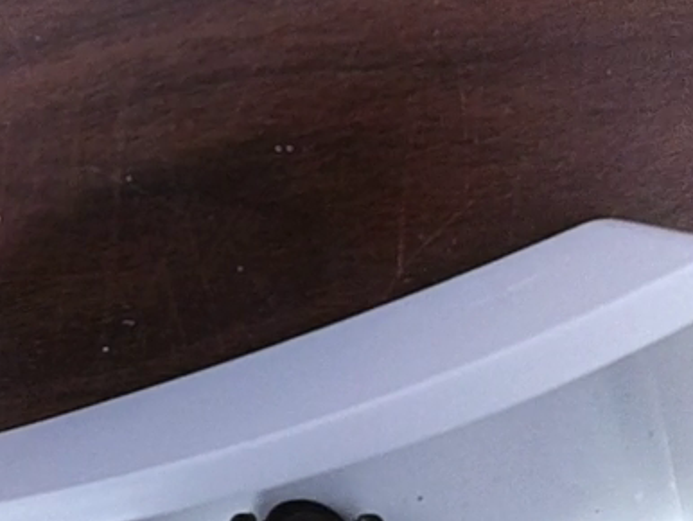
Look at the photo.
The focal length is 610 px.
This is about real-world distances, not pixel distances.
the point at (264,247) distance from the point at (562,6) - 0.062 m
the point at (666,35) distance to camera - 0.087 m
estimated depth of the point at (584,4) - 0.087 m
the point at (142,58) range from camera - 0.093 m
